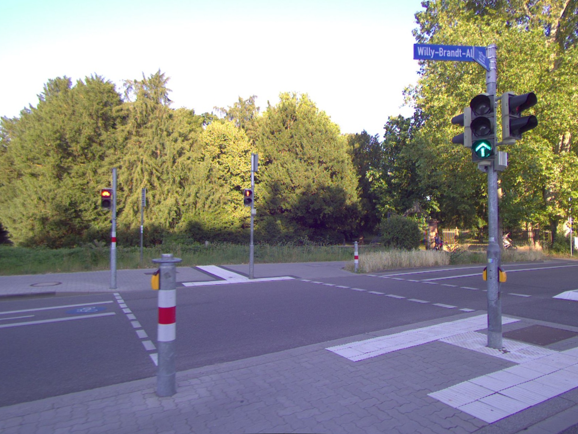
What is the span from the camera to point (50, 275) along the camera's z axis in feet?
38.1

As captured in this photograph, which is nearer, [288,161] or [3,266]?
[3,266]

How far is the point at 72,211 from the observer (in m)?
28.4

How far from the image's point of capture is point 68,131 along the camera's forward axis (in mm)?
29289

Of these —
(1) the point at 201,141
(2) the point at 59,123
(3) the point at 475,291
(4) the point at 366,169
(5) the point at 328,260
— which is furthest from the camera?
(4) the point at 366,169

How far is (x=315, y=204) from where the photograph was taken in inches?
1336

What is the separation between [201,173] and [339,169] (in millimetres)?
13722

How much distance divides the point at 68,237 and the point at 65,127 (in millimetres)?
8717

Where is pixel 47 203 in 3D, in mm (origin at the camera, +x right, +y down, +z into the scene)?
(-18311, -951, 26829)

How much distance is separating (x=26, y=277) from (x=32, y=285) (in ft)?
6.46

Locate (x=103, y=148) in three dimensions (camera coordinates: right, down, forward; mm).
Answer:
(-17728, -6322, 33865)

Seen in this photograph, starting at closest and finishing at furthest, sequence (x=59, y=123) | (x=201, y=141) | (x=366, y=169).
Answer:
(x=59, y=123), (x=201, y=141), (x=366, y=169)

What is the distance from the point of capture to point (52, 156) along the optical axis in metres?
28.3

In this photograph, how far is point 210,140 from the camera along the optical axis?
35.9m

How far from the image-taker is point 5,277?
432 inches

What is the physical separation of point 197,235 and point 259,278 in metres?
20.4

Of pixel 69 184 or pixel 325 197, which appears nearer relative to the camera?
pixel 69 184

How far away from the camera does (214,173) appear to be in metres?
32.9

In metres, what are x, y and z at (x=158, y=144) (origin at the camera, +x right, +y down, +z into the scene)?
(-12.22, -6.47, 33.15)

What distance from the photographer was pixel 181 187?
1292 inches

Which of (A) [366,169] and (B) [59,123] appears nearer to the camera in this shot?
(B) [59,123]

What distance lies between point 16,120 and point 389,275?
41470 mm

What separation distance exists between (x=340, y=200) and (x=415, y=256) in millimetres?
19437
